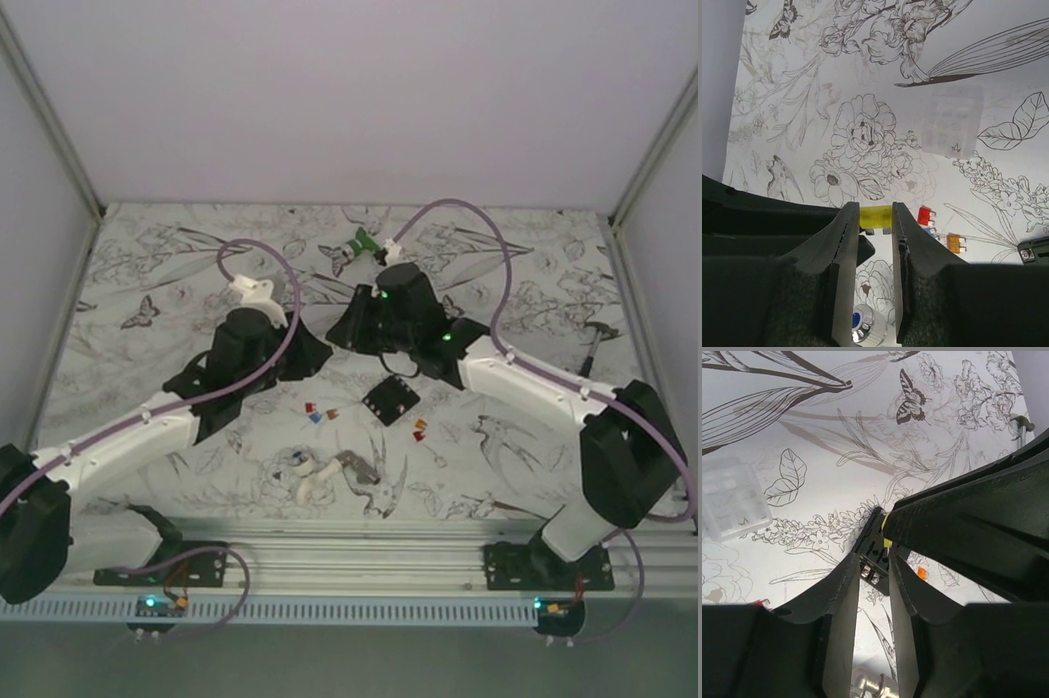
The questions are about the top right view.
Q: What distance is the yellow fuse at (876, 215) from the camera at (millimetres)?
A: 144 millimetres
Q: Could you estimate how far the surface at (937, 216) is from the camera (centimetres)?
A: 30.7 centimetres
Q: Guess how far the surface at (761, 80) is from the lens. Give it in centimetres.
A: 51.9 centimetres
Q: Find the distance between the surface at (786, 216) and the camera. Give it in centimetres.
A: 16.6 centimetres
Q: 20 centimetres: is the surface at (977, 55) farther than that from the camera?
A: yes
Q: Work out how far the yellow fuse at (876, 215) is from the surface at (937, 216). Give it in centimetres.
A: 17.8 centimetres
